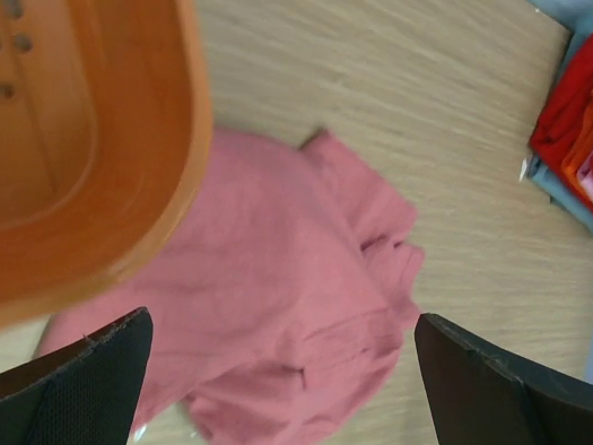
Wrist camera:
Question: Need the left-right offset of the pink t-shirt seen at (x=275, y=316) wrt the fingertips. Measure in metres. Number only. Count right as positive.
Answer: -0.012

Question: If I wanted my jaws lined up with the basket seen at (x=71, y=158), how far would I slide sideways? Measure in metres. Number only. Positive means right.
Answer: -0.135

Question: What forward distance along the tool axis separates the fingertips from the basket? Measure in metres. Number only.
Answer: 0.144

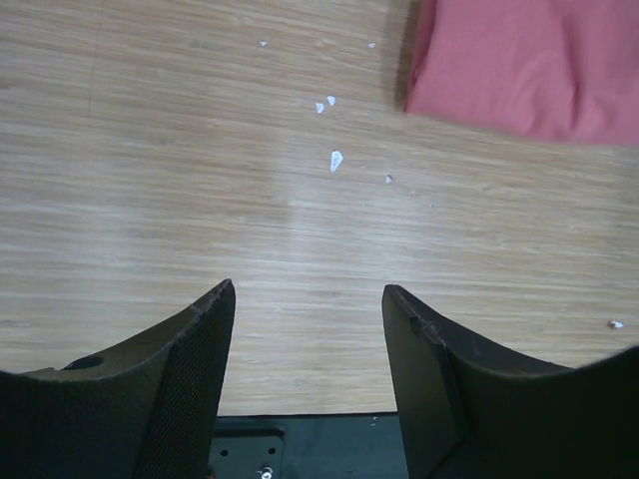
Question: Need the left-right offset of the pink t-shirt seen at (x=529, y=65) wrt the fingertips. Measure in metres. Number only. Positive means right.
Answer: 0.152

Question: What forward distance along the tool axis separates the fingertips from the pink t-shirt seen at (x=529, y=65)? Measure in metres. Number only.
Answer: 0.188

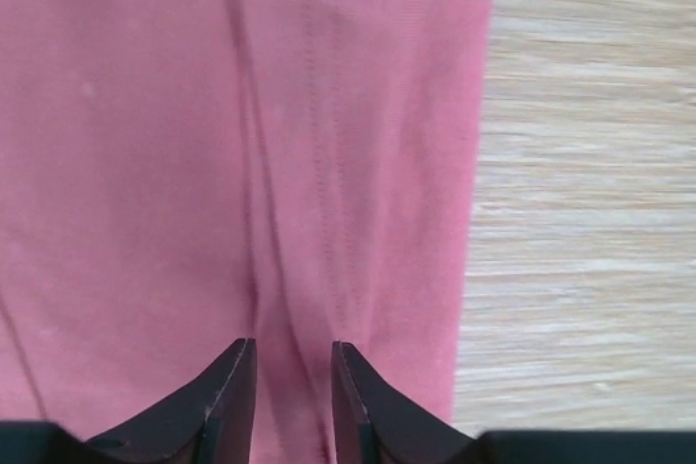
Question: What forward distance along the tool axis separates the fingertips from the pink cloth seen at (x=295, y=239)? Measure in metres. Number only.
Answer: 0.034

